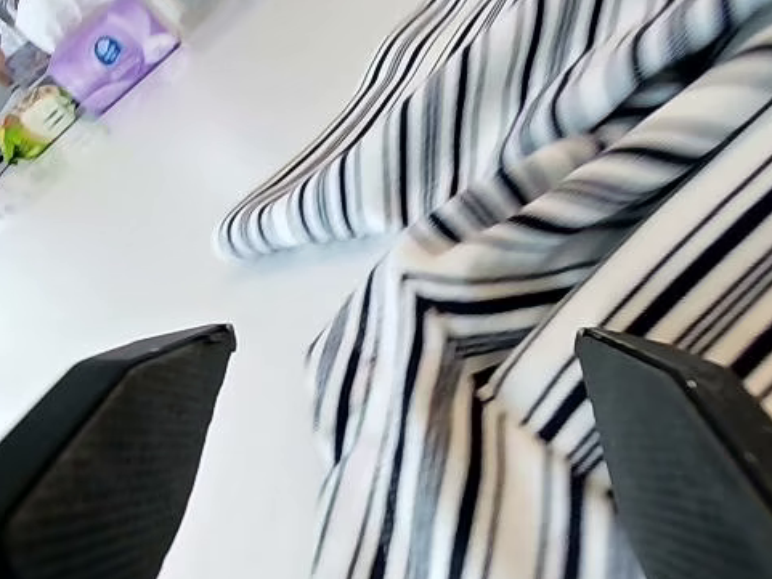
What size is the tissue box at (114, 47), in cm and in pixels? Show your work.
Real size ≈ 12.1 cm
Edges: (68, 90), (151, 15)
Size in pixels = √((151 - 68)² + (90 - 15)²) = 112 px
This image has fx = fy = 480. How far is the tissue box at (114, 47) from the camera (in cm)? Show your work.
Depth = focal length × real size / size in pixels = 480 × 12.1 / 112 = 51.9 cm
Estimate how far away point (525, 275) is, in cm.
13.2
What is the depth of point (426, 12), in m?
0.27
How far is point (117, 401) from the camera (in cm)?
6.4
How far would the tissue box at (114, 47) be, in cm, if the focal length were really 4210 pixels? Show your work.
Depth = focal length × real size / size in pixels = 4210 × 12.1 / 112 = 454.8 cm
